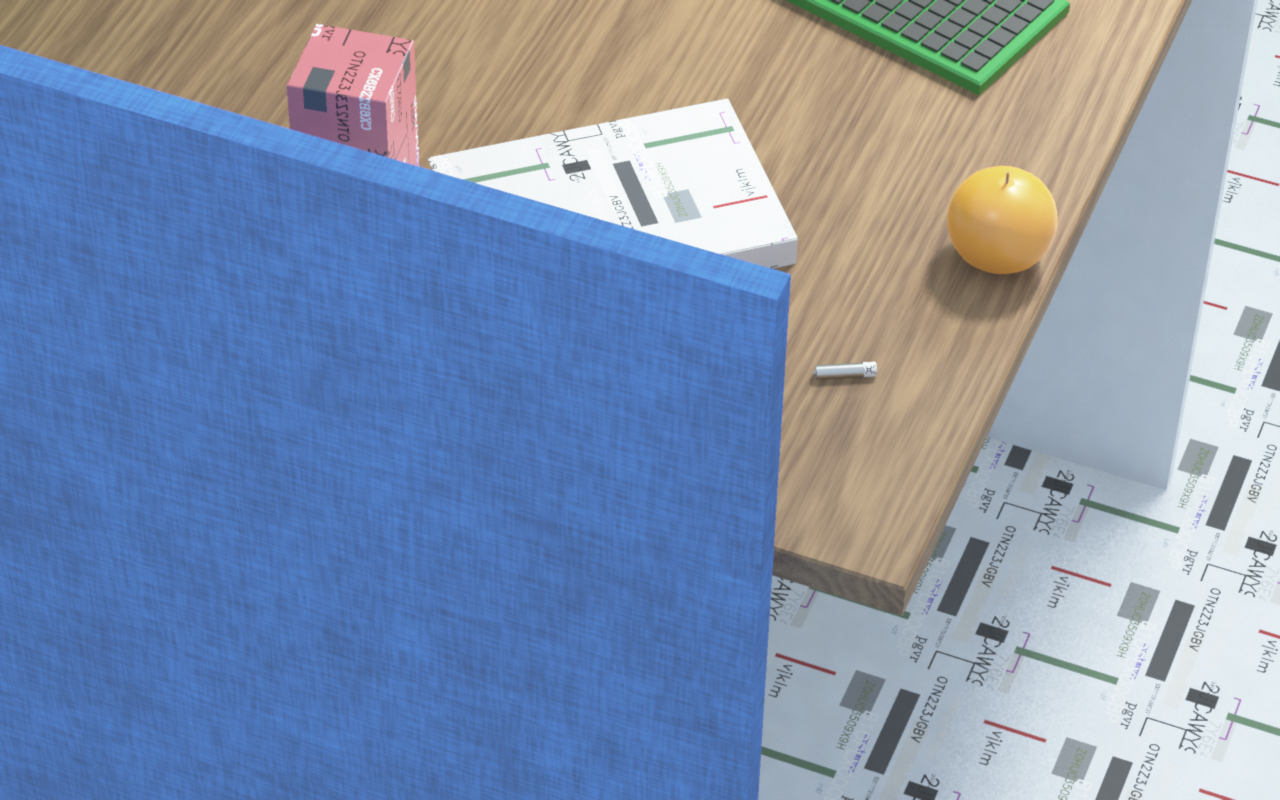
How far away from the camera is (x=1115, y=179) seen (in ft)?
11.173

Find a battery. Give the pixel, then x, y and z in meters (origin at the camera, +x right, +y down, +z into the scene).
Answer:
(845, 370), at (0.148, -0.021, 2.541)

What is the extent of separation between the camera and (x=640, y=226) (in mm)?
2619

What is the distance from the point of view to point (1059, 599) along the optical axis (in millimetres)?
3560

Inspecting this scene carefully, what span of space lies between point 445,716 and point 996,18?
0.943m

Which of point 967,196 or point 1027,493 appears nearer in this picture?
point 967,196

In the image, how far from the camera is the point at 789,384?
8.343 ft

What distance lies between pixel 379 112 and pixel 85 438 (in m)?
0.469

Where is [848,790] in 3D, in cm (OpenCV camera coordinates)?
(20.0, 37.5, 338.7)

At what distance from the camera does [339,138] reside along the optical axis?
2476mm

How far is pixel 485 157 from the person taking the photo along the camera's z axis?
2670 millimetres

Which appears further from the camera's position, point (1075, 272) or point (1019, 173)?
point (1075, 272)

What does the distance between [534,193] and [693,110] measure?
15.4 cm

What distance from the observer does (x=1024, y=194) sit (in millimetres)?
2580

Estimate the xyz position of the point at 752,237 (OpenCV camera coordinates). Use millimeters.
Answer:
(83, -120, 2613)

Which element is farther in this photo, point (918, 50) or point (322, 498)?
point (918, 50)

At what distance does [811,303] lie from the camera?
8.536 ft

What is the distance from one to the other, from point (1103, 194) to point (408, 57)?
3.694ft
